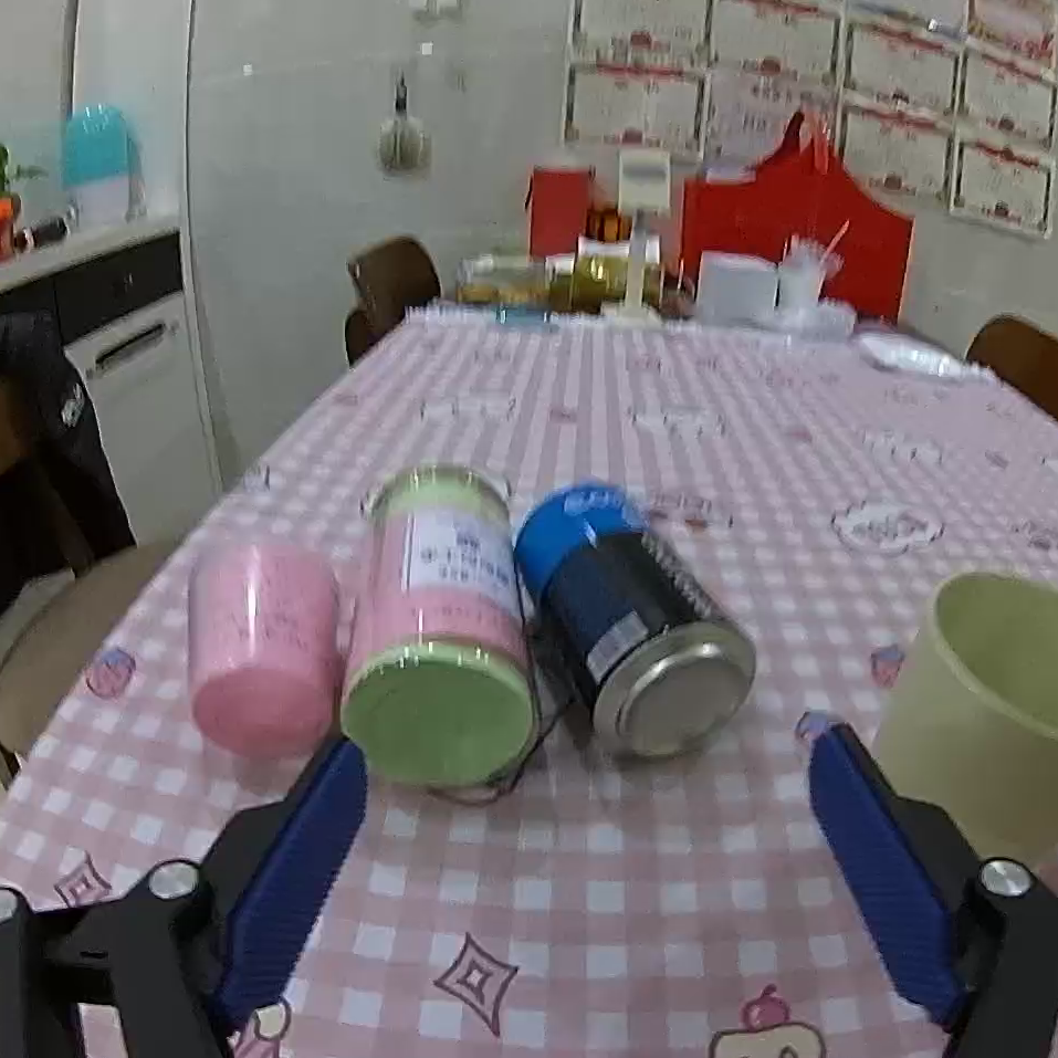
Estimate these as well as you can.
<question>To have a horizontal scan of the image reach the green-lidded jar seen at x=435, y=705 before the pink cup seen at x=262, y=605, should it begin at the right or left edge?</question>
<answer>right</answer>
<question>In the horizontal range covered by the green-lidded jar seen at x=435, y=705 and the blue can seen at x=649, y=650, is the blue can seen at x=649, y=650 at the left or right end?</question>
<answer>right</answer>
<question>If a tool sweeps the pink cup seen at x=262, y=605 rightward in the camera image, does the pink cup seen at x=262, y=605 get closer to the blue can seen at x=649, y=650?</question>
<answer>yes</answer>
